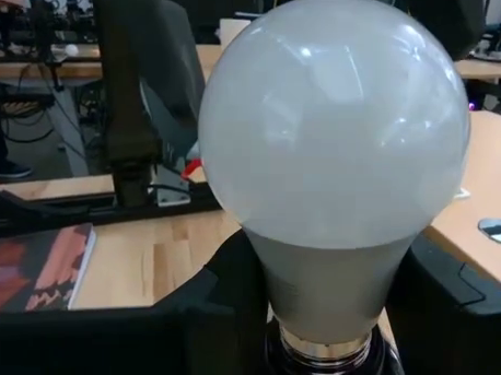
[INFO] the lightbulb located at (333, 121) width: 50 mm
